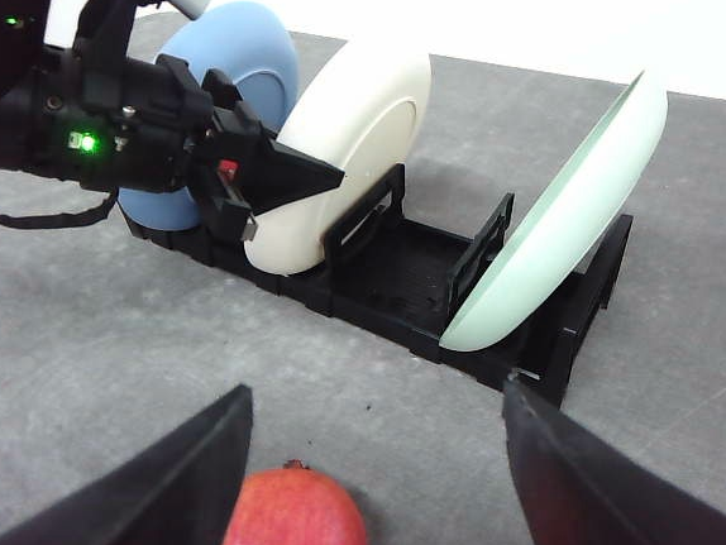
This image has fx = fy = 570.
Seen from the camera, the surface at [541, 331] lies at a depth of 367 mm.
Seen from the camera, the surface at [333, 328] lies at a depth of 427 mm.
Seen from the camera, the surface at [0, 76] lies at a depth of 260 mm.
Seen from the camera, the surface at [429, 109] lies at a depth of 660 mm.
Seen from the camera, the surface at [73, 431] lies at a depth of 379 mm.
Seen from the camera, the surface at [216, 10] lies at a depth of 381 mm.
